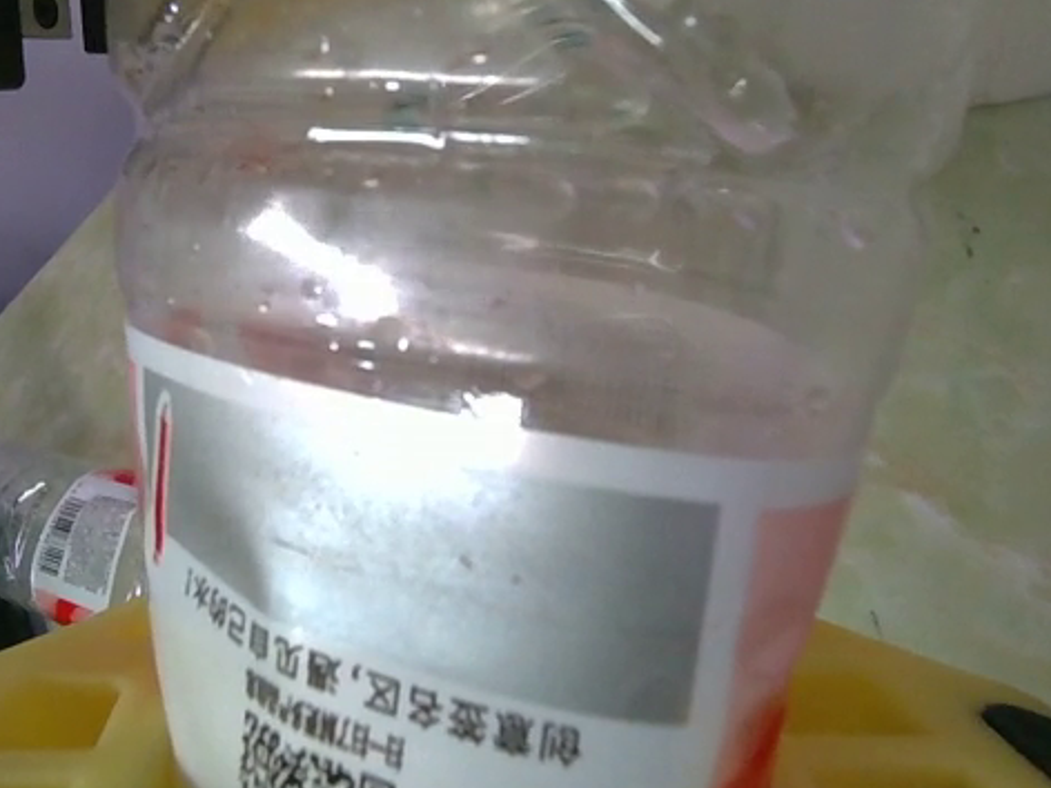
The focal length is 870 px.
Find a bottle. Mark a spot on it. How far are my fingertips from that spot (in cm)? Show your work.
Where the fingertips would meet: at (436, 623), depth ~ 9.3 cm
Bottle: at (36, 526), depth ~ 32.5 cm
Ahead = object depth - fingertip depth = 32.5 - 9.3 = 23.2 cm
Right of the fingertips ~ -14.7 cm
Down from the fingertips ~ 5.5 cm
Total distance = sqrt(ahead**2 + right**2 + down**2) = sqrt(23.2**2 + (-14.7)**2 + 5.5**2) = 28.0 cm
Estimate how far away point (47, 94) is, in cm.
63.9
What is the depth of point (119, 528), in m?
0.301
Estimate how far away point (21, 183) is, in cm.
65.5
